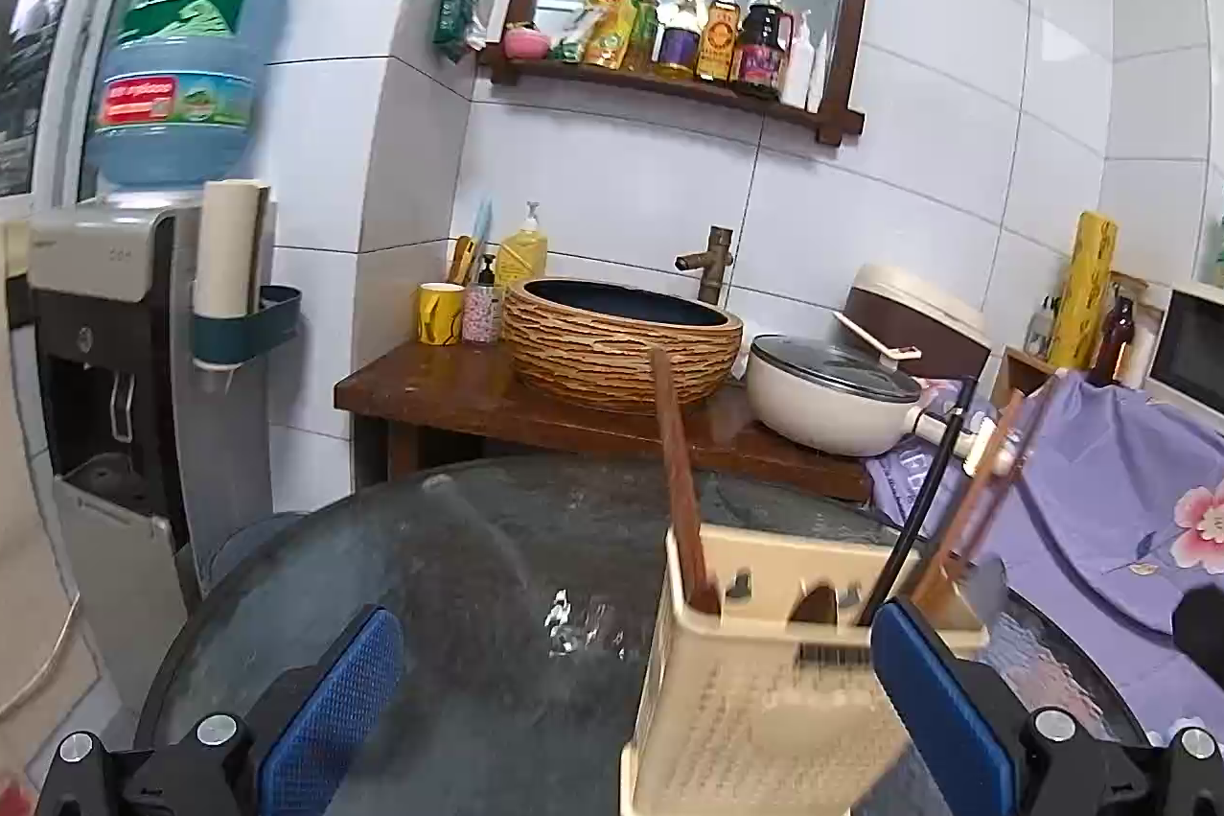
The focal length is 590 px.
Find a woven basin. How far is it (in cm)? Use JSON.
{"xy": [583, 338], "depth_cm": 78.4}
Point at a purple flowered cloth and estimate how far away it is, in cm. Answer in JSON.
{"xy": [1131, 502], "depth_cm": 69.9}
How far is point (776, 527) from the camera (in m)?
0.624
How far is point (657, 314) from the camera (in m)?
1.090
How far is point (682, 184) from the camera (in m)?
1.104
